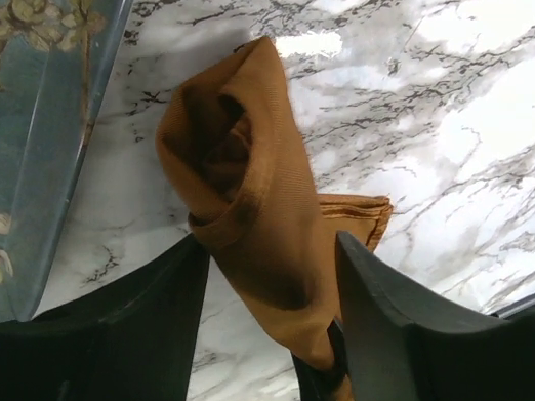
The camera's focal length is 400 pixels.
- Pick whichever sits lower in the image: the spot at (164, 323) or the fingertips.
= the spot at (164, 323)
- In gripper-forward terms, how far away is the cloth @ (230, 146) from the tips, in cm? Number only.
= 1
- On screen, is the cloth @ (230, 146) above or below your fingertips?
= above
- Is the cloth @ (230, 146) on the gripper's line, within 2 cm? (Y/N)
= N
